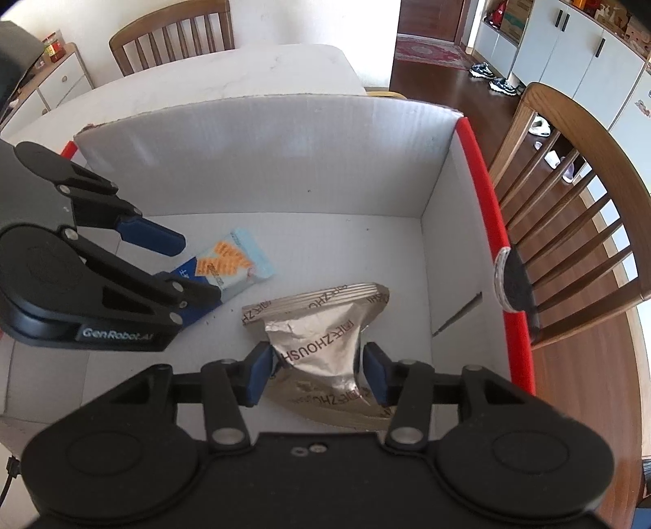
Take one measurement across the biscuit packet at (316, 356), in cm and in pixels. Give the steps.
Actual size ≈ 6.9 cm
Opposite edges: (315, 291), (318, 421)
Size in pixels = √((318 − 315)² + (421 − 291)²) = 130 px
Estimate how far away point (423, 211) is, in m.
0.228
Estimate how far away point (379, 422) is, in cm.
13.7
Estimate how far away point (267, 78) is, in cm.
34.8
